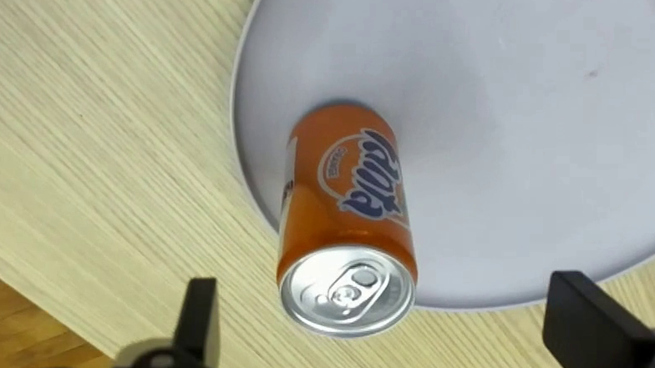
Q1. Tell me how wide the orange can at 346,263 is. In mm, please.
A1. About 51 millimetres, judging by the image.

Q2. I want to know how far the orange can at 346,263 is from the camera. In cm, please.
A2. It's roughly 23.3 centimetres from the lens.

